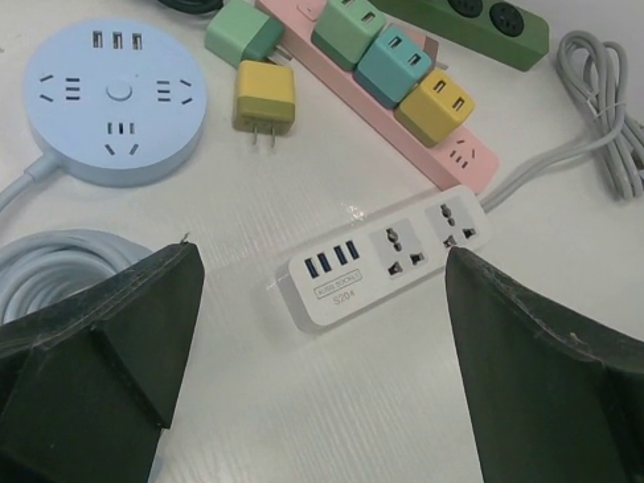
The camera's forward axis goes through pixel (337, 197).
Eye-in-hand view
Question: From the gripper camera's point of view, where exactly is the plug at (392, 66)? Please answer with x, y, z in cm using the axes x right, y down, z forward.
Answer: 3.7, -8.9, 35.3

Question: Taking the camera as the origin, where is the green power strip? Express it as x, y, z in cm along x right, y down, z forward.
Answer: 10.9, -16.0, 45.0

